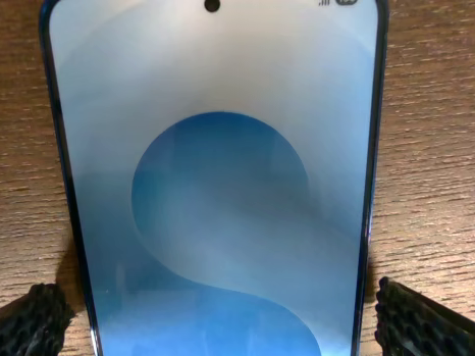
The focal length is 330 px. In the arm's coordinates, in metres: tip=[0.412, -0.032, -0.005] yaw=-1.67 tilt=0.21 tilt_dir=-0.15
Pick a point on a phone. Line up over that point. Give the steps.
Phone: pixel (216, 92)
Going straight down, the gripper lands at: (221, 301)
Gap right in the image ≈ -0.002 m
Gap up in the image ≈ 0.058 m
Image right, in the arm's axes = (cos(yaw), sin(yaw)) = (cos(-1.67), sin(-1.67)) = (-0.099, -0.995)
Image up, in the arm's axes = (-sin(yaw), cos(yaw)) = (0.995, -0.099)
Move = gap right × image right + gap up × image up = -0.002 × (-0.099, -0.995) + 0.058 × (0.995, -0.099) = (0.058, -0.004) m
Target = tip + move = (0.412, -0.032) + (0.058, -0.004) = (0.470, -0.036) m
Length of the move = √(0.058² + (-0.004)²) = 0.058 m
Already lined up (within 0.02 m)? 0.058 ≥ 0.02, so no
